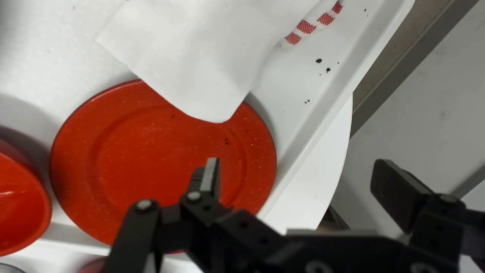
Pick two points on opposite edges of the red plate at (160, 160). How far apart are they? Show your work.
Actual size ~ 24.6 cm
Edges: (50, 178), (269, 131)
Size in pixels = sqrt((269 - 50)**2 + (178 - 131)**2) = 224 px
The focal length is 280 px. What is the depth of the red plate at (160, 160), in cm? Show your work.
Distance = focal length * actual size / size in pixels = 280 * 24.6 / 224 = 30.8 cm
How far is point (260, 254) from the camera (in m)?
0.077
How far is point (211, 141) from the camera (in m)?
0.342
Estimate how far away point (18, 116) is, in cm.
28.4
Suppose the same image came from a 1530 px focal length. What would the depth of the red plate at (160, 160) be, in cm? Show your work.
Distance = focal length * actual size / size in pixels = 1530 * 24.6 / 224 = 168.0 cm
